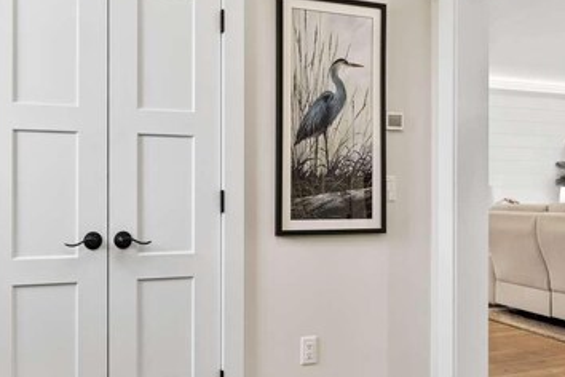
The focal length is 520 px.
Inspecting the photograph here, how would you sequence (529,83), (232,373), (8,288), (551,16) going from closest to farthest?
(8,288) → (232,373) → (551,16) → (529,83)

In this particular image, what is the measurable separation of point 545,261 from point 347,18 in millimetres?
3180

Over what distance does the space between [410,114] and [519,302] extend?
3087 millimetres

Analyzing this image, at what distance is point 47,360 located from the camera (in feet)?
6.22

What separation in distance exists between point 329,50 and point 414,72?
1.54 feet

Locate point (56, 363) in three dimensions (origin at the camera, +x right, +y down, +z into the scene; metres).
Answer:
(-0.88, 0.68, 1.91)

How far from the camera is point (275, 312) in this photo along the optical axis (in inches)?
91.2

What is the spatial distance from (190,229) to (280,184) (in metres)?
0.45

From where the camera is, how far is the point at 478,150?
2560mm

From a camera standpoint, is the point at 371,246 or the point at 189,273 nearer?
the point at 189,273

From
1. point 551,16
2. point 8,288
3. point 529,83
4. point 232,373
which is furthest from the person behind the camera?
point 529,83

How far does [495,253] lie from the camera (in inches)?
203

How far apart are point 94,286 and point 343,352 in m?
1.19

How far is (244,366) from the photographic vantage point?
2.25m

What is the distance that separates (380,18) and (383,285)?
125 centimetres

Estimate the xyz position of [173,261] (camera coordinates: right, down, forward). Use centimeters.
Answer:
(-46, 30, 211)

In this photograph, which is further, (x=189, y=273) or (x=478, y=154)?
(x=478, y=154)

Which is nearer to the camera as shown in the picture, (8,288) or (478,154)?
(8,288)

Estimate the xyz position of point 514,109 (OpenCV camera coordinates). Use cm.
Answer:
(330, -114, 808)

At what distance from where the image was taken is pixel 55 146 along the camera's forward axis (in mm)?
1912

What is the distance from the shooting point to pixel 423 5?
2643 millimetres

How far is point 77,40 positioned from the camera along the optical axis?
76.4 inches

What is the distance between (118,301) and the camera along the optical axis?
2010 mm
